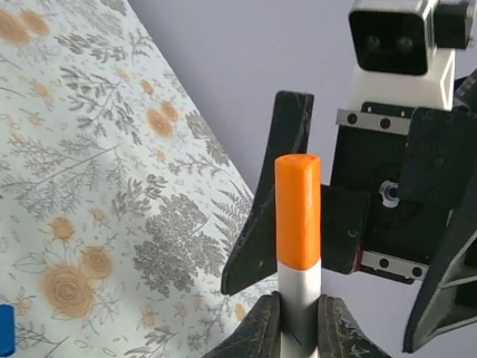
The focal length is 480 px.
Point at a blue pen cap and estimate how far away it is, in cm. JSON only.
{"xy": [1, 326], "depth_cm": 30.6}
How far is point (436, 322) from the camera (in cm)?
22.1
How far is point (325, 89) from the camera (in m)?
0.660
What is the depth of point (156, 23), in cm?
67.6
